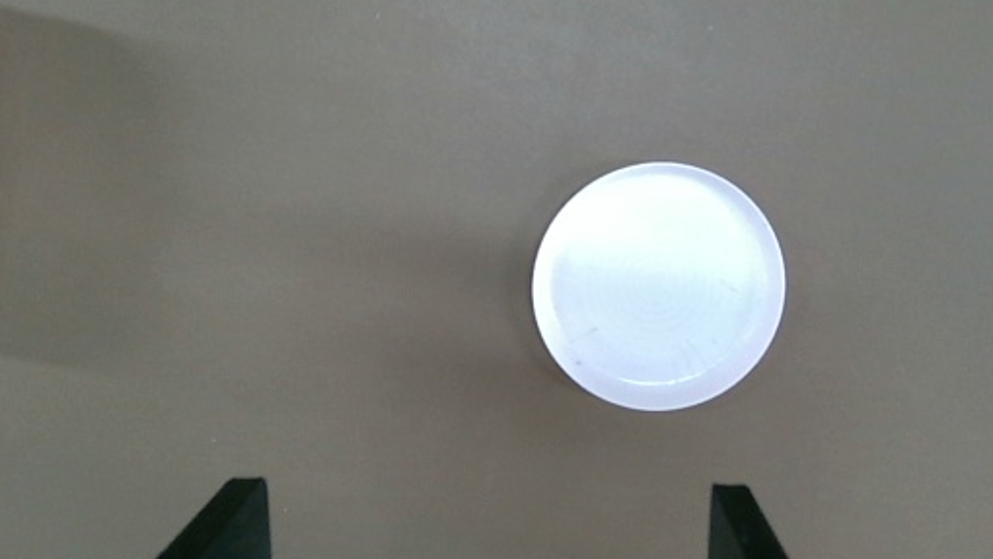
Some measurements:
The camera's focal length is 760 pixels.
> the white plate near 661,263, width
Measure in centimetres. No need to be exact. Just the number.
18
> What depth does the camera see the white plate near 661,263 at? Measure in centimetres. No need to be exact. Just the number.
56
